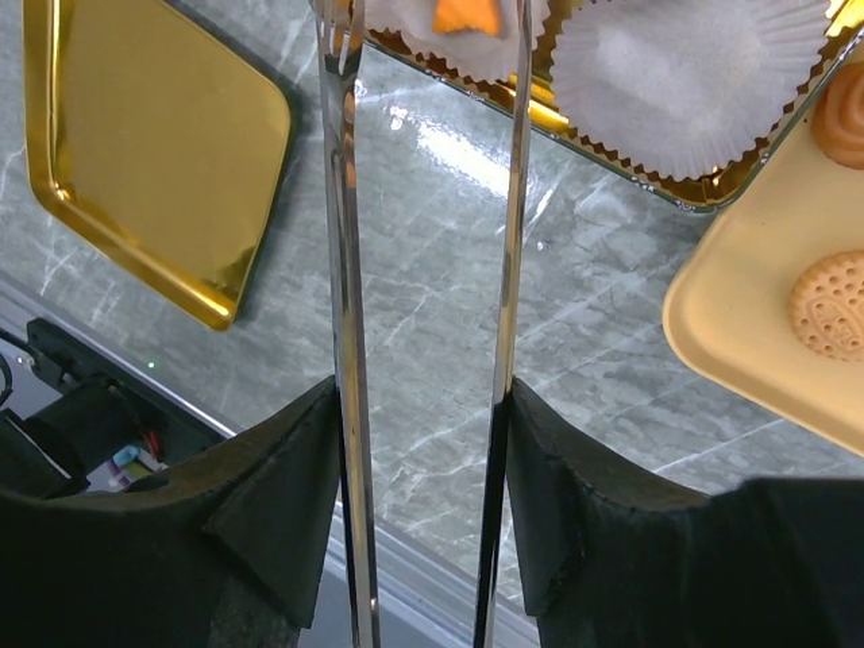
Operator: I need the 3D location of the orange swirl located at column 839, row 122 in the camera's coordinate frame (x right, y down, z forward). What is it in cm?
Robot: (13.9, -7.0, 18.4)
